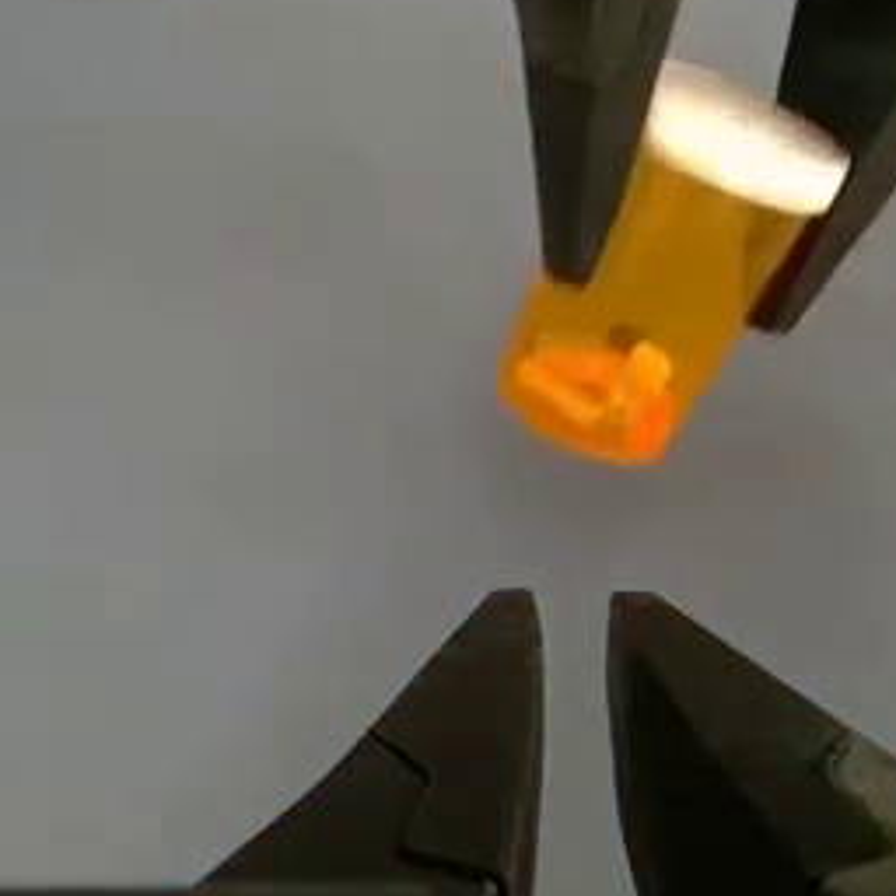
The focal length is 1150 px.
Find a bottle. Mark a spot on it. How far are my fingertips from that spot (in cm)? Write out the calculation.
Where the fingertips would meet: pixel (602, 659), depth ≈ 10.9 cm
Bottle: pixel (624, 337), depth ≈ 20.4 cm
Ahead = object depth - fingertip depth = 20.4 - 10.9 = 9.5 cm
Right of the fingertips ≈ 1.3 cm
Down from the fingertips ≈ -4.1 cm
Straight-line distance = √(ahead² + right² + down²) = √(9.5² + 1.3² + (-4.1)²) = 10.4 cm
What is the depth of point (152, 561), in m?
0.226
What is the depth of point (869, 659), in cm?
25.7
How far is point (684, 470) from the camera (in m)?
0.271
